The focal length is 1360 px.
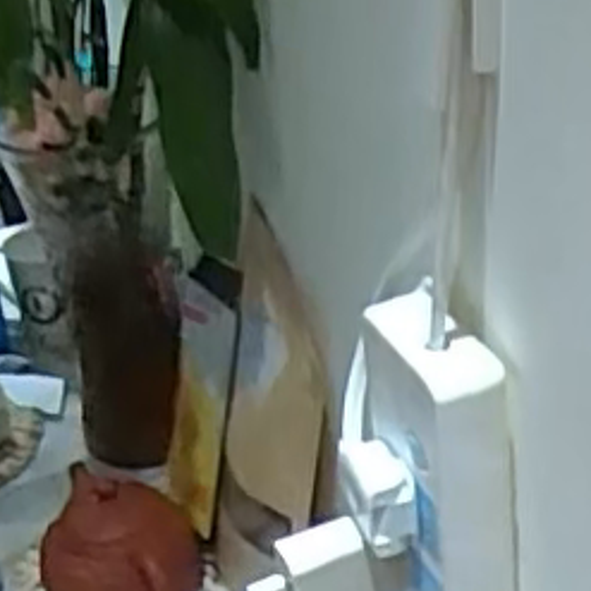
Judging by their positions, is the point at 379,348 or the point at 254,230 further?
the point at 254,230

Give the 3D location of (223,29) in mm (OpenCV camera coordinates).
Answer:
(-40, -146, 762)

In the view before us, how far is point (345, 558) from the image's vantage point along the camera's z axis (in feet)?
1.892

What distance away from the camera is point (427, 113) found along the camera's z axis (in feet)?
2.394

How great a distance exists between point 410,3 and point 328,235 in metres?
0.195

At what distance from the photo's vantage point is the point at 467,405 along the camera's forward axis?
0.508 m

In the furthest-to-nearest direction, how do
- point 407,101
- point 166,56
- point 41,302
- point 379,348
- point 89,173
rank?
1. point 41,302
2. point 89,173
3. point 166,56
4. point 407,101
5. point 379,348

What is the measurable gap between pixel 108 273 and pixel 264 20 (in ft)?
0.933

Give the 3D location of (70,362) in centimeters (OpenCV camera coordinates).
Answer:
(-20.3, 6.1, 122.5)

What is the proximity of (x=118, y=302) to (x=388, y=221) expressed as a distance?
0.896ft

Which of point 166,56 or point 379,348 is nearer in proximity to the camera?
point 379,348

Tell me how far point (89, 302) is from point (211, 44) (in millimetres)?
296

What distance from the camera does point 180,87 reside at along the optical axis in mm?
821

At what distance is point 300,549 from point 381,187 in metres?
0.281

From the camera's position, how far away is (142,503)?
37.85 inches

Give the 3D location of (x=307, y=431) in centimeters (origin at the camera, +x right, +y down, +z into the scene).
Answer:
(0.8, 8.6, 85.1)

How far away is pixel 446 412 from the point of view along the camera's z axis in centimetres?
50.7

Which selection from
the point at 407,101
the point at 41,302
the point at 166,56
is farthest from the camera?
the point at 41,302

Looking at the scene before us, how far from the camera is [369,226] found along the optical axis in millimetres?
822

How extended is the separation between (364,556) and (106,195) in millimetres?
446

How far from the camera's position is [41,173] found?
3.086 feet

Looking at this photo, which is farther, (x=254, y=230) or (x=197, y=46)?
(x=254, y=230)

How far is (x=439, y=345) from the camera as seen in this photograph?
1.718ft
